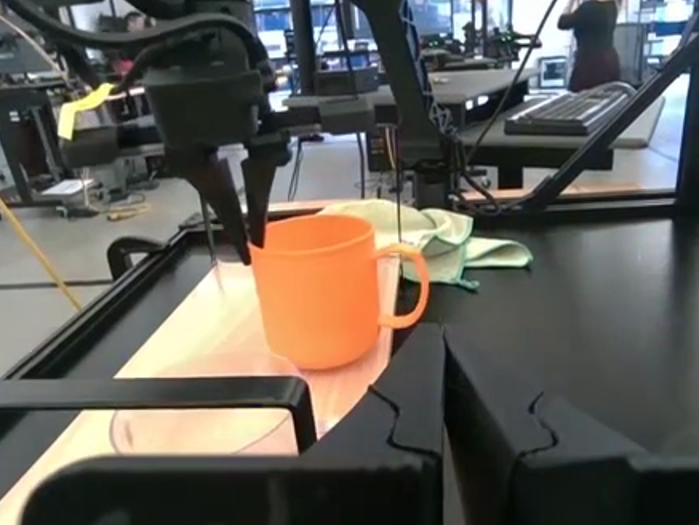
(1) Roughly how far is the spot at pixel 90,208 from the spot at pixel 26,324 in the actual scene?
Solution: approx. 1561 millimeters
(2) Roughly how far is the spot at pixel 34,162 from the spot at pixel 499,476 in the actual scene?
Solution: approx. 4594 millimeters
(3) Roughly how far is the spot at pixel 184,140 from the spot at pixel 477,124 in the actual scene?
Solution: approx. 913 millimeters
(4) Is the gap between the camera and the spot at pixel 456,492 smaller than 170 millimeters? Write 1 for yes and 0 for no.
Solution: 0
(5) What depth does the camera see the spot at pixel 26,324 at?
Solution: approx. 2389 millimeters
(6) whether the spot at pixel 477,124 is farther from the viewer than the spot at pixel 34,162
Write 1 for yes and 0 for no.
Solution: 0
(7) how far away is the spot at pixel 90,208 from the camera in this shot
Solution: approx. 3758 millimeters
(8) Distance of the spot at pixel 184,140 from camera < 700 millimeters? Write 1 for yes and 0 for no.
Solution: 1
